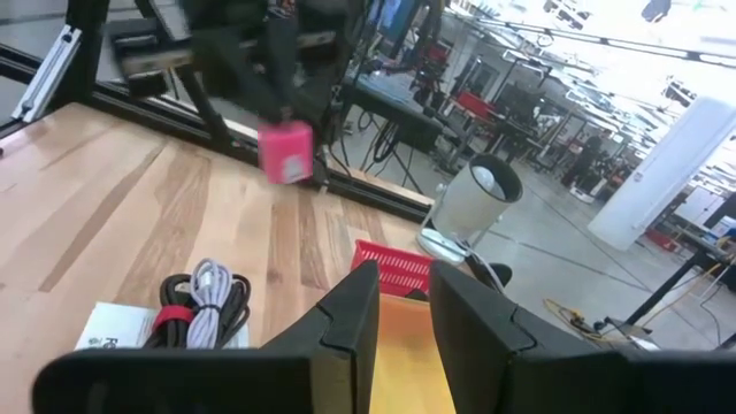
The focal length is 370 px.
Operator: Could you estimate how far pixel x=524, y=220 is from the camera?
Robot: 4.298 meters
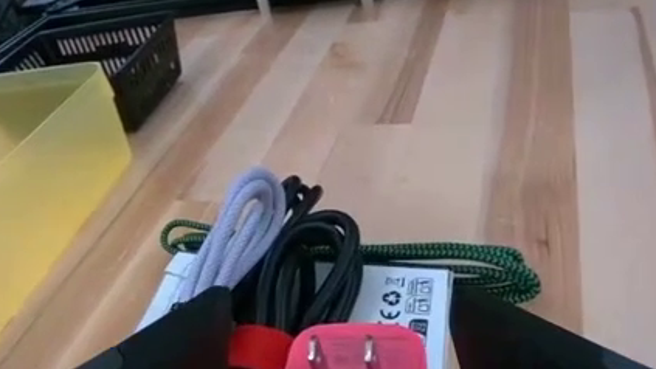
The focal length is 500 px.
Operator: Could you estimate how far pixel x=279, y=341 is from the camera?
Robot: 0.141 meters
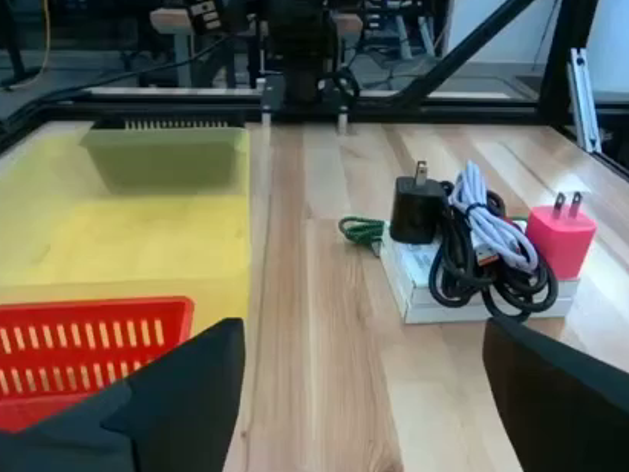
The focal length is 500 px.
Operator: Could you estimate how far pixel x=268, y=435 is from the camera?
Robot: 0.254 meters
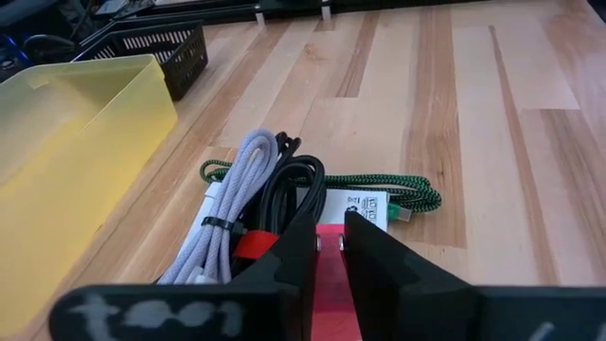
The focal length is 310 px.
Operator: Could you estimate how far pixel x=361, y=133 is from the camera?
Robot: 0.271 meters
